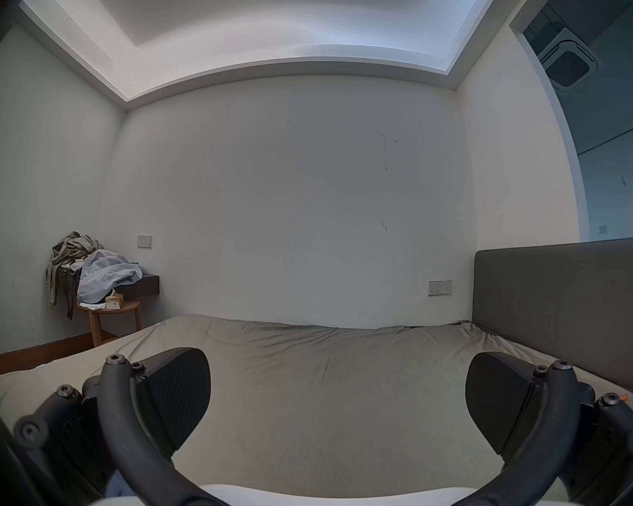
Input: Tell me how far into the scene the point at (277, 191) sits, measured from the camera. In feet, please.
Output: 4.7 feet
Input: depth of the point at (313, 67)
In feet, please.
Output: 4.5 feet
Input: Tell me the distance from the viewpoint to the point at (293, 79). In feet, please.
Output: 4.8 feet
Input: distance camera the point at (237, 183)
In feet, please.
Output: 4.8 feet
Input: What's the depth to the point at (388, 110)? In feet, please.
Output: 4.5 feet
